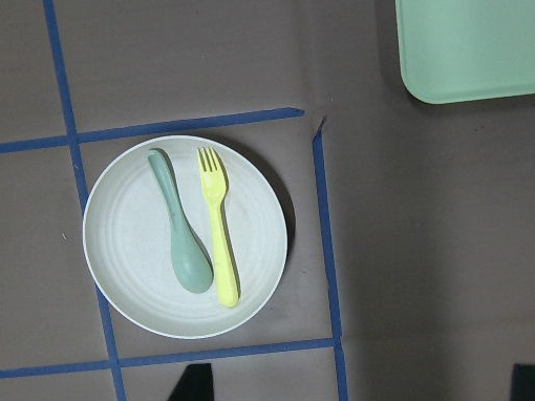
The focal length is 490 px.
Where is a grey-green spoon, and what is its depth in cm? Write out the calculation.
Position in the image: (193, 270)
Endpoints: (147, 155), (202, 292)
Apparent size = sqrt((202 - 147)**2 + (292 - 155)**2) = 148 px
True size ~ 14.8 cm
Distance = focal length * true size / apparent size = 490 * 14.8 / 148 = 49.0 cm
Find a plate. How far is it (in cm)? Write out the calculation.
Position in the image: (125, 224)
Endpoints: (83, 237), (286, 237)
Apparent size = 286 - 83 = 203 px
True size ~ 19.8 cm
Distance = focal length * true size / apparent size = 490 * 19.8 / 203 = 47.8 cm
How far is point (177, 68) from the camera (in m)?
0.47
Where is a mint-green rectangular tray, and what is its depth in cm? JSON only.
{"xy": [487, 32], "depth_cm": 45.3}
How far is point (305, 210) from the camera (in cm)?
48.8
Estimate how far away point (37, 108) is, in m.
0.48
